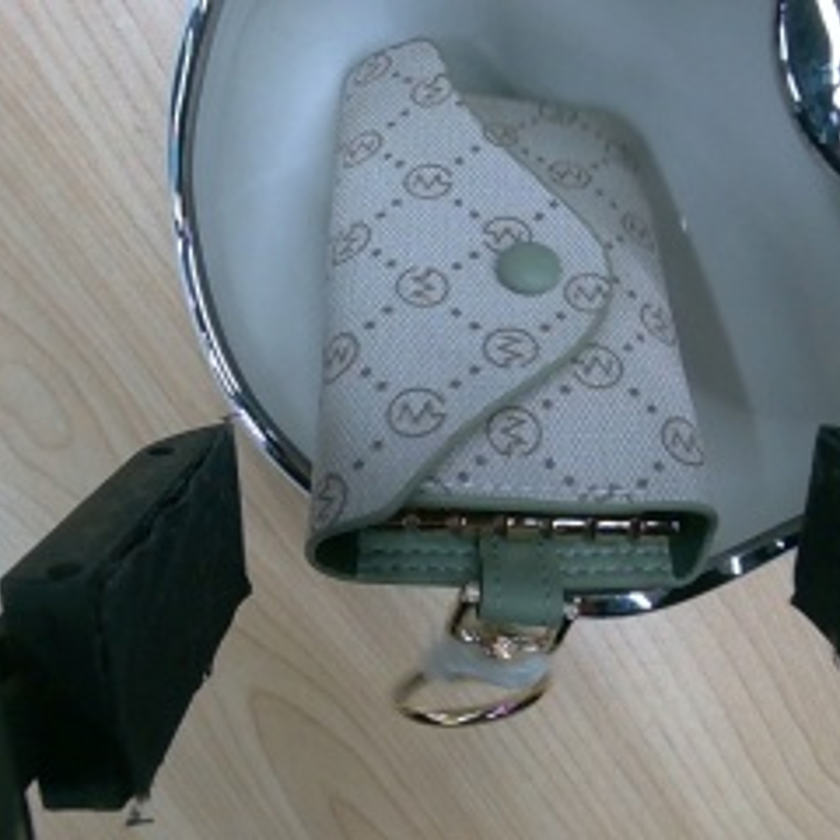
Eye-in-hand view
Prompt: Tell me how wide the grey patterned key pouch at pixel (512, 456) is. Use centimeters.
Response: approximately 5.8 centimeters

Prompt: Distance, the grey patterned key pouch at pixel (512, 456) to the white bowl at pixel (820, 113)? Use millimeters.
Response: approximately 60 millimeters

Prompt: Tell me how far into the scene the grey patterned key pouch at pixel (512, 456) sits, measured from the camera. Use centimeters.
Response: approximately 11.3 centimeters

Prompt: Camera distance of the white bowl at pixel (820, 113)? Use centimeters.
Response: approximately 9.2 centimeters

